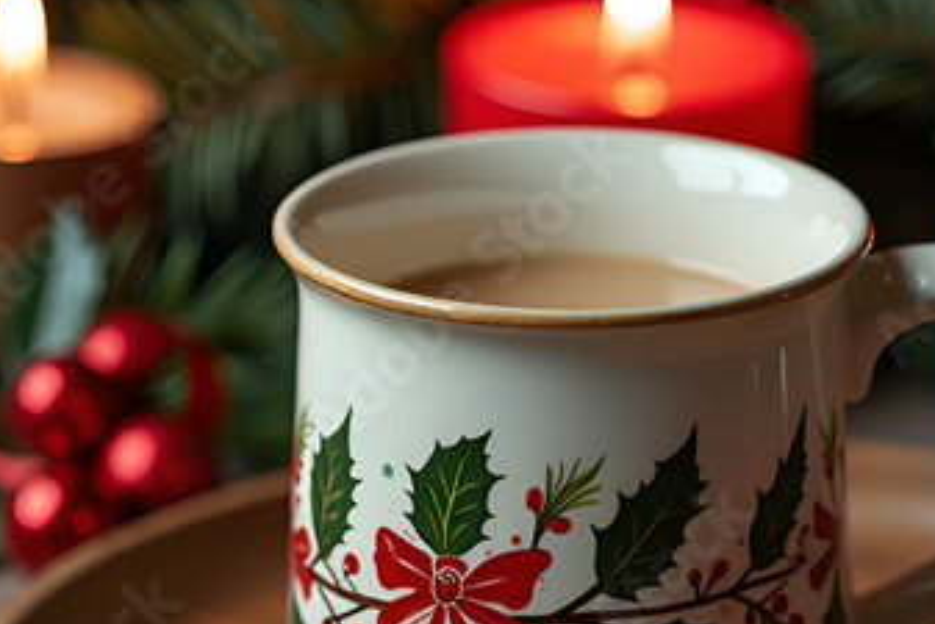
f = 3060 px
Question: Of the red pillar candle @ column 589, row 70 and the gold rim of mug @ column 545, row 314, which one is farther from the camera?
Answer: the red pillar candle

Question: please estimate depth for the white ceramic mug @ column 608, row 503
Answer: 16.3 in

